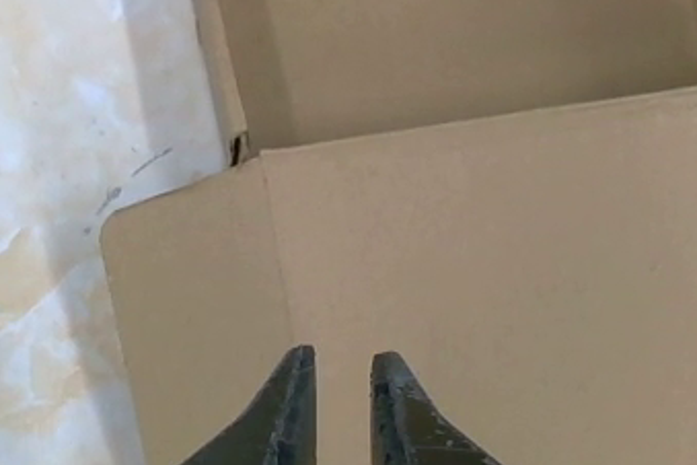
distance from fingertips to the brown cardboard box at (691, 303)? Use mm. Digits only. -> 218
